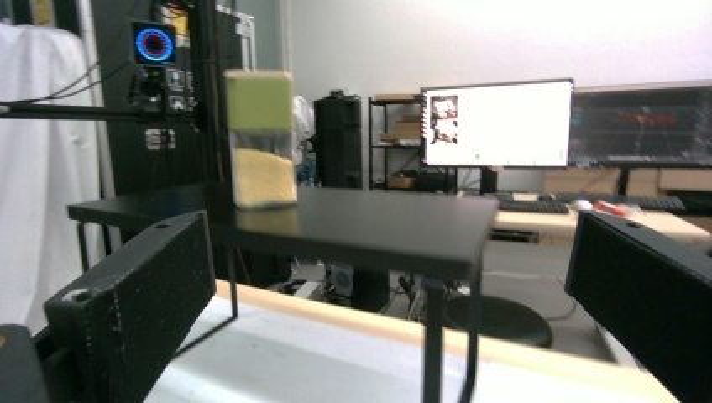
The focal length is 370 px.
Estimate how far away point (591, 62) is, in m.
2.586
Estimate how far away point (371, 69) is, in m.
3.317
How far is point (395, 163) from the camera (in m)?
3.535
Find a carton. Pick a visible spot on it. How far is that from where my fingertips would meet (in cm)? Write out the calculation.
Where the fingertips would meet: at (384, 222), depth ~ 11.2 cm
Carton: at (261, 138), depth ~ 33.6 cm
Ahead = object depth - fingertip depth = 33.6 - 11.2 = 22.4 cm
Right of the fingertips ~ -9.6 cm
Down from the fingertips ~ -6.4 cm
Total distance = sqrt(ahead**2 + right**2 + down**2) = sqrt(22.4**2 + (-9.6)**2 + (-6.4)**2) = 25.2 cm
